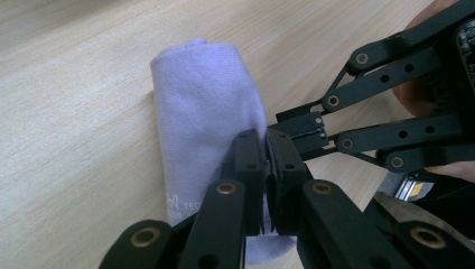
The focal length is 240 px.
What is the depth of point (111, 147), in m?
0.114
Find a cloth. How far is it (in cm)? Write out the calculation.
Location: (208, 103)
Endpoints: (160, 134), (265, 122)
Size in pixels = sqrt((265 - 160)^2 + (134 - 122)^2) = 106 px
Physical size ≈ 4.5 cm
Depth = focal length * physical size / size in pixels = 240 * 4.5 / 106 = 10.2 cm
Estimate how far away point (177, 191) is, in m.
0.093
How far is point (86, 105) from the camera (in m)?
0.111
